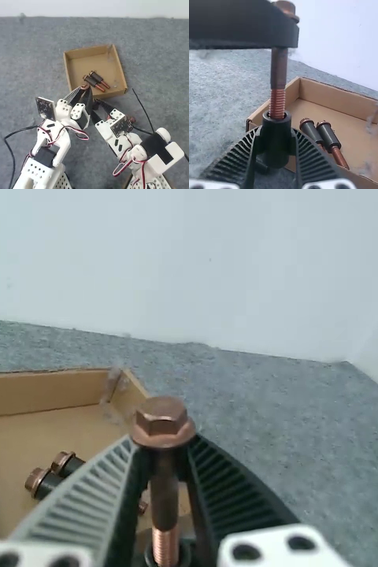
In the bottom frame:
camera depth of pixel (208, 485): 9 centimeters
camera-to-pixel (26, 447) distance: 30 centimeters
the copper bolt at (162, 422) depth estimate: 11 centimeters
